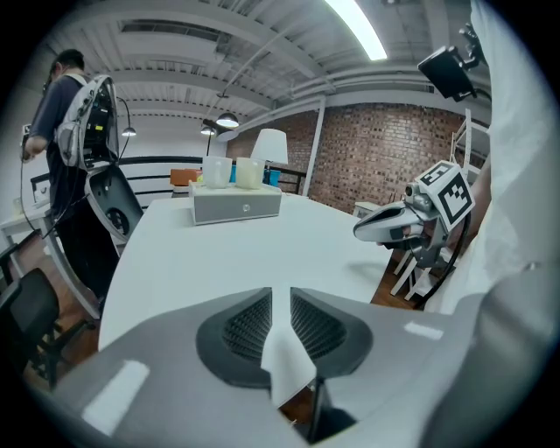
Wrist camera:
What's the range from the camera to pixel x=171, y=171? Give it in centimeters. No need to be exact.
About 53 centimeters from the camera.
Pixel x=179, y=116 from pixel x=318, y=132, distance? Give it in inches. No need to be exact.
I'd say 199 inches.
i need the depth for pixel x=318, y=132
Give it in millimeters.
2139 millimeters or so.
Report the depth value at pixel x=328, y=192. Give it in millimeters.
2324 millimeters or so.
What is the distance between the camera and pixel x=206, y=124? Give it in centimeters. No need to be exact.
76 centimeters, roughly.
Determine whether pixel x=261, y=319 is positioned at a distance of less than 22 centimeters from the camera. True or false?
true
